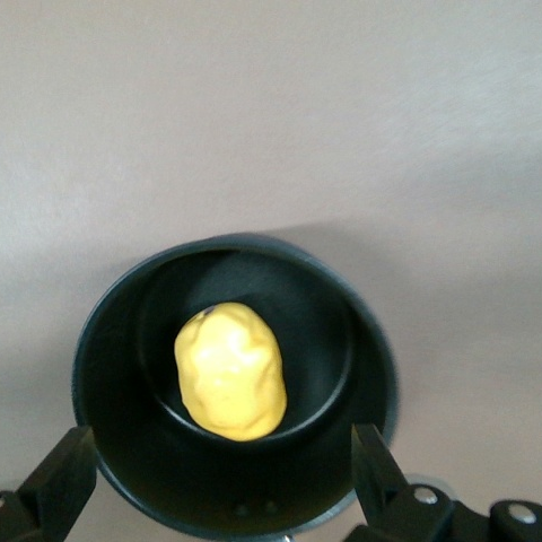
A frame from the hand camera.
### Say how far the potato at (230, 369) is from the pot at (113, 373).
~7.8 cm

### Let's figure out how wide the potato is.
~6.2 cm

